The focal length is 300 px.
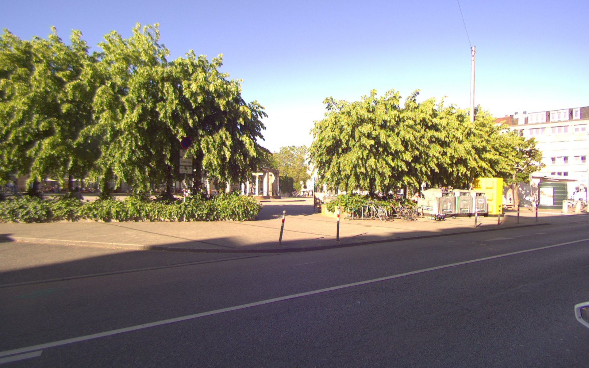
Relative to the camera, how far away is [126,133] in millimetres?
11951

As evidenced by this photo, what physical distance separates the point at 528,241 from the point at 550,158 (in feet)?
245

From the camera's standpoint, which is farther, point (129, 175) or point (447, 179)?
point (447, 179)

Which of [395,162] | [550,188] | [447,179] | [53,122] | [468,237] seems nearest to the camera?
[468,237]

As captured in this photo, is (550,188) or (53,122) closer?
(53,122)

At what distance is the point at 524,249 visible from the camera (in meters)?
7.96

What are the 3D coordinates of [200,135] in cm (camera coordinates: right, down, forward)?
(-418, -212, 1316)

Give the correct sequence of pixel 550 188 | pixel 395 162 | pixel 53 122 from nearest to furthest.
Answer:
pixel 53 122 < pixel 395 162 < pixel 550 188

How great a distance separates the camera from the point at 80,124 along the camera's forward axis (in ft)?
43.1

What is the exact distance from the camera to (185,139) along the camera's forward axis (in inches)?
531

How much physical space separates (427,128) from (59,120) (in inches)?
725

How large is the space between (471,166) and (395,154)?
21.1 ft

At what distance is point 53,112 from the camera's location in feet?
38.8

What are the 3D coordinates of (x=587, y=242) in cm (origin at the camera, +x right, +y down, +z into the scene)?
(870, 162, 903)

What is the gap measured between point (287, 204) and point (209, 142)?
11851 millimetres

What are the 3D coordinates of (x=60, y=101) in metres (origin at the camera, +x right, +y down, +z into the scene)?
(-8.95, -3.06, 11.44)

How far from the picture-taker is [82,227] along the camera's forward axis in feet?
34.3

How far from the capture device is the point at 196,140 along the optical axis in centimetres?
1315

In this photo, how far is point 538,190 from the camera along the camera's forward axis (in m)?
31.6

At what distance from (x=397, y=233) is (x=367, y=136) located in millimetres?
6651

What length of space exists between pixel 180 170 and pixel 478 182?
18517 mm

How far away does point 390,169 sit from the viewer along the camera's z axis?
17.2 m
